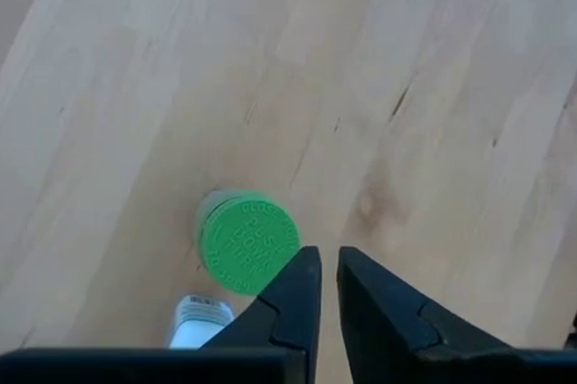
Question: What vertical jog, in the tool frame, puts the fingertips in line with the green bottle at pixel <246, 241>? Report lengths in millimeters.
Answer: In gripper coordinates, the vertical correction needed to align with the green bottle at pixel <246, 241> is 26 millimeters down.

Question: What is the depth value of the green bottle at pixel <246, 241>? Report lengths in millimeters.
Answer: The scene depth at the green bottle at pixel <246, 241> is 187 millimeters.

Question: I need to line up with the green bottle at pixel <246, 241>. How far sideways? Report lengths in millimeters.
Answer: Centering the tool tip on the green bottle at pixel <246, 241> calls for a sideways translation of 29 millimeters left.

